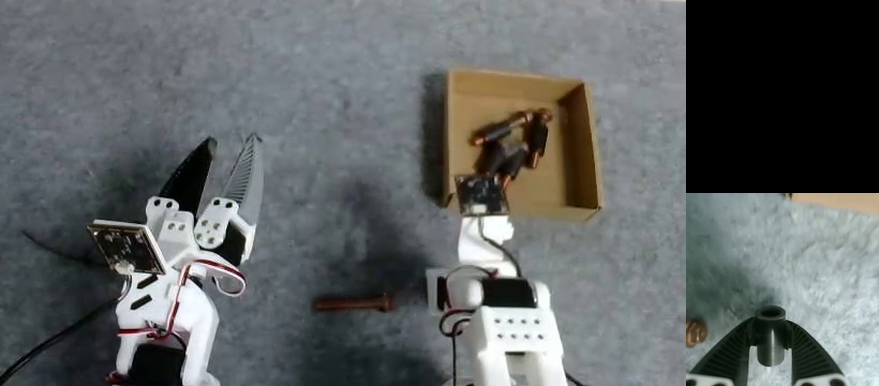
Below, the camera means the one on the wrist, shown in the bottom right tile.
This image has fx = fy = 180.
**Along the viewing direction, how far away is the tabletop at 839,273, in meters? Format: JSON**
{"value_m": 0.132}

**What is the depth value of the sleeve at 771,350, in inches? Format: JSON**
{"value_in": 4.5}

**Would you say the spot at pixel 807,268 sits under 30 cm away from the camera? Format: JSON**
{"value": true}

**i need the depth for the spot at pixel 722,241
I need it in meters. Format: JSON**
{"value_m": 0.129}

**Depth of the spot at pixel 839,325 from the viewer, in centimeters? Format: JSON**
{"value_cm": 13.6}

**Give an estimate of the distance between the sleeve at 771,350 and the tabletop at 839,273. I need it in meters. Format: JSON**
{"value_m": 0.071}

